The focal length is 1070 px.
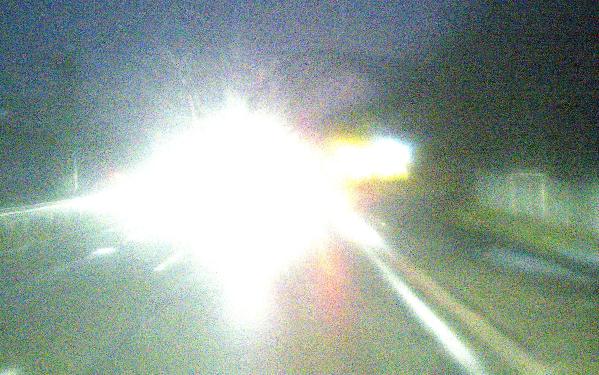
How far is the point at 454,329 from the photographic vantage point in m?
10.0

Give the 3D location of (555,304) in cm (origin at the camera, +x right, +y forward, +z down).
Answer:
(255, 1059, 119)

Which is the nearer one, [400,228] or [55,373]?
[55,373]

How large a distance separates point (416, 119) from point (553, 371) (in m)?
55.9

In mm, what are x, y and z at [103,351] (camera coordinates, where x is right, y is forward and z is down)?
(-1690, 9301, 1446)

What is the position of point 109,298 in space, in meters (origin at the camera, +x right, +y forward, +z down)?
(-2.38, 13.54, 1.44)

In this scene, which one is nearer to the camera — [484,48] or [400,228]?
[484,48]

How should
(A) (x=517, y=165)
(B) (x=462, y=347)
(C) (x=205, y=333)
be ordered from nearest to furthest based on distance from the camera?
(B) (x=462, y=347), (C) (x=205, y=333), (A) (x=517, y=165)

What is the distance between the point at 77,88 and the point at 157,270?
25.5 metres

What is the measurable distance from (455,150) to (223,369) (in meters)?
55.4

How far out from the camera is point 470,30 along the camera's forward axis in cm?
3309

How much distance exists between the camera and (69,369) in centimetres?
846

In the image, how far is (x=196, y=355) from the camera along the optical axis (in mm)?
8871

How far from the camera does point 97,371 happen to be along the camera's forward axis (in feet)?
27.9

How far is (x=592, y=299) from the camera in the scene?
10.9 m

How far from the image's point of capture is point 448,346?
964cm

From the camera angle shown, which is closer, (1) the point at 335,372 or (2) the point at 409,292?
(1) the point at 335,372

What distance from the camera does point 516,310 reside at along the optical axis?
10.4 meters

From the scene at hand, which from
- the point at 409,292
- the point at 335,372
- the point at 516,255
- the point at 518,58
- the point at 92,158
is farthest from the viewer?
the point at 92,158

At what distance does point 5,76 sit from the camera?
41.1 m

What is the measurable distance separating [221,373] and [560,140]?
26.2 m

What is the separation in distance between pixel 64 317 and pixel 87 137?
30.5 meters

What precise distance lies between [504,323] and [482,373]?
179 cm
